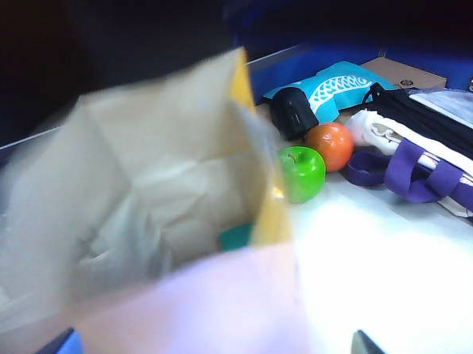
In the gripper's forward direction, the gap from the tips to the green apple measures 38 centimetres.
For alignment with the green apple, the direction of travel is right.
